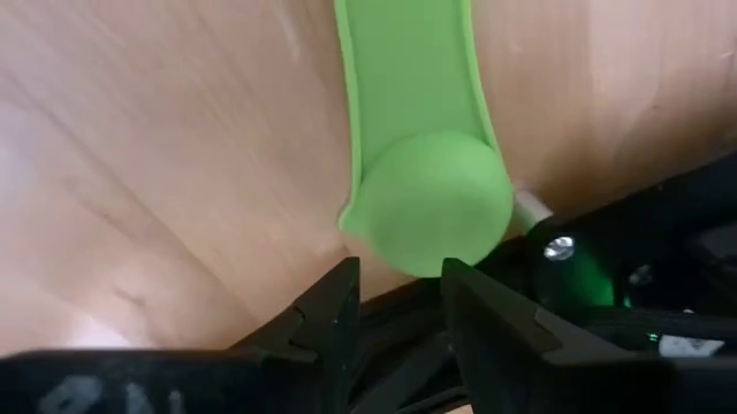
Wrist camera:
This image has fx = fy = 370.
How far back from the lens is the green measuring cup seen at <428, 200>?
0.12 m
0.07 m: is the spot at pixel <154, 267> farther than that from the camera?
Yes
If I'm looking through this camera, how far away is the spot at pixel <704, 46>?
0.12 m
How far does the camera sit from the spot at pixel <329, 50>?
0.10 m
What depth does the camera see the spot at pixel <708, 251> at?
0.11 m
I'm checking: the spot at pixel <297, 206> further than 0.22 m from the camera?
No
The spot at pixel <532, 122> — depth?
0.12 m
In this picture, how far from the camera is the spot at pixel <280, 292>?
0.15 m
